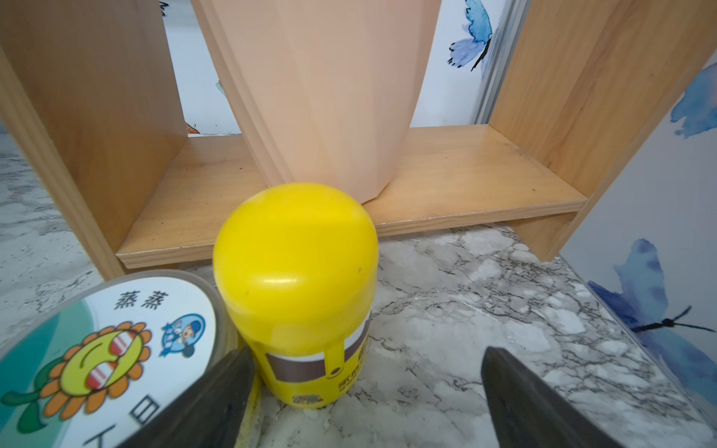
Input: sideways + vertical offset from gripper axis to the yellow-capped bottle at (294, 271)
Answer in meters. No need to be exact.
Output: left 0.02 meters, up 0.03 meters
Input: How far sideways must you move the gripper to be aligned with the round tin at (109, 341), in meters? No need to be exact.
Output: left 0.10 meters
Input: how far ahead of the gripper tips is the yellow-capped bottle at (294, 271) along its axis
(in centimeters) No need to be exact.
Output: 1 centimeter
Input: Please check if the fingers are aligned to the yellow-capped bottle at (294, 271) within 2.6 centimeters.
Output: no
